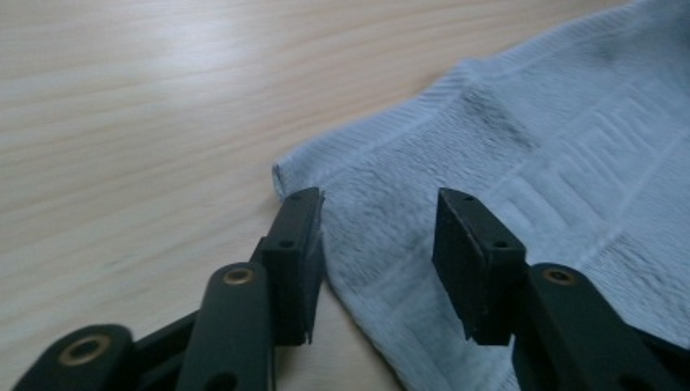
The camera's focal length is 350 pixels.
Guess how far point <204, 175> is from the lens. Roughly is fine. Roughly 5in from the viewpoint.
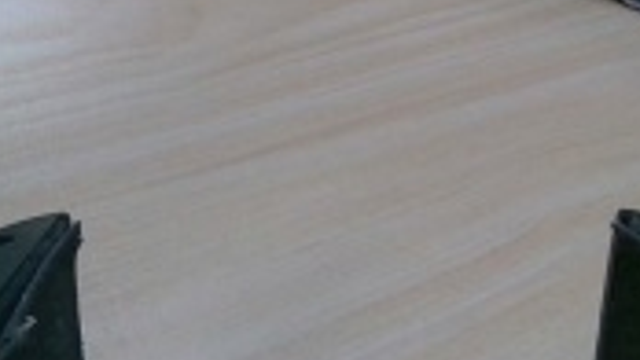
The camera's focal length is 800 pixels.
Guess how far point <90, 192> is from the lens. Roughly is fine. Roughly 7in from the viewpoint.
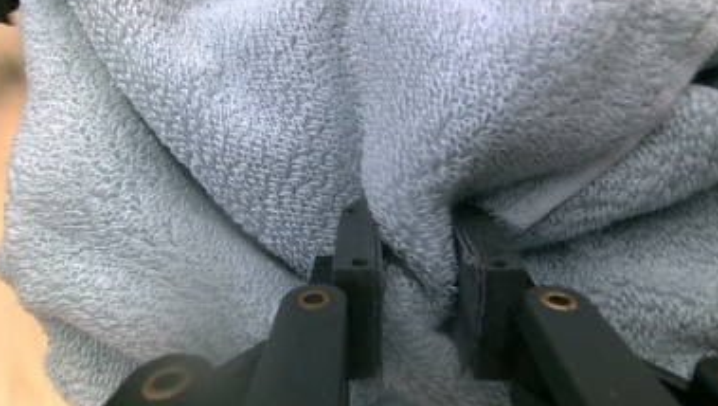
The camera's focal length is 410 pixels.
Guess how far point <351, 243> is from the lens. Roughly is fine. Roughly 3in from the viewpoint.
